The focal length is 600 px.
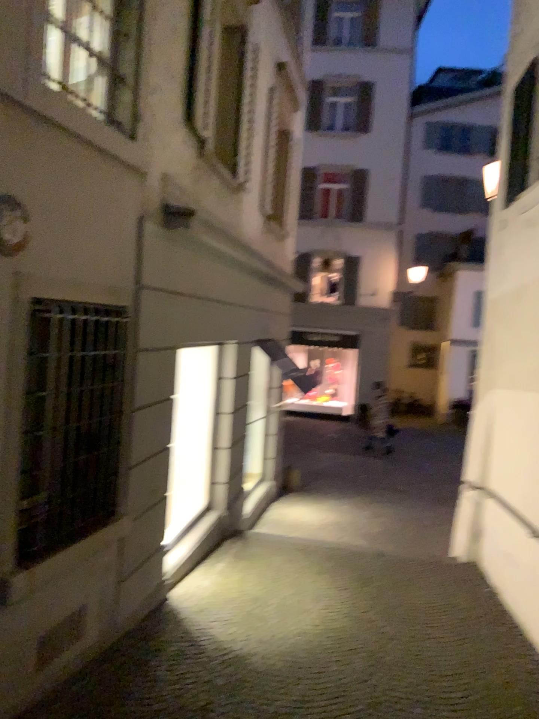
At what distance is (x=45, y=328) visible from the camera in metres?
3.10

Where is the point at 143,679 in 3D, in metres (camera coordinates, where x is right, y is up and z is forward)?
(-0.77, -2.02, 3.69)

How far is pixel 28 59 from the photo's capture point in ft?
9.34

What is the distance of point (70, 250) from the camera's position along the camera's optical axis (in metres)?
3.33

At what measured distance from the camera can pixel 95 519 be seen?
151 inches

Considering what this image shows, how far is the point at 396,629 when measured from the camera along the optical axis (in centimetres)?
475

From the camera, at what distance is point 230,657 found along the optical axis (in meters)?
4.11

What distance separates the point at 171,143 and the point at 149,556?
10.6ft

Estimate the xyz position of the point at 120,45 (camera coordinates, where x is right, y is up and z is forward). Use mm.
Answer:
(-958, 1988, 3879)

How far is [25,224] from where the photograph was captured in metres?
2.90

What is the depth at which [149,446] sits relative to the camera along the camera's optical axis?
184 inches

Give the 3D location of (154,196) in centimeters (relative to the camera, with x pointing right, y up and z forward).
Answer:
(-82, 112, 432)

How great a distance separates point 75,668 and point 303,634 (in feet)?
5.54

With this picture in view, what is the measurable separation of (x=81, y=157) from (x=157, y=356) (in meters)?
1.73

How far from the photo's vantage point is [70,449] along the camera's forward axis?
3715 mm

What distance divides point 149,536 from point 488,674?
267 centimetres
